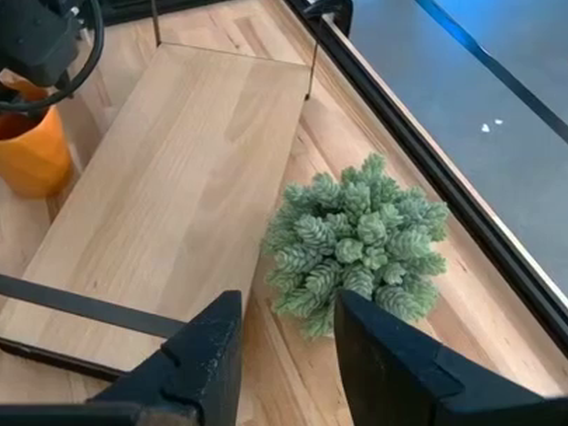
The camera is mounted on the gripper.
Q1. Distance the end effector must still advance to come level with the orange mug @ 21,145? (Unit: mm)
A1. 329 millimeters

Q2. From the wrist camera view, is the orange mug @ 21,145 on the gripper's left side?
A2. Yep

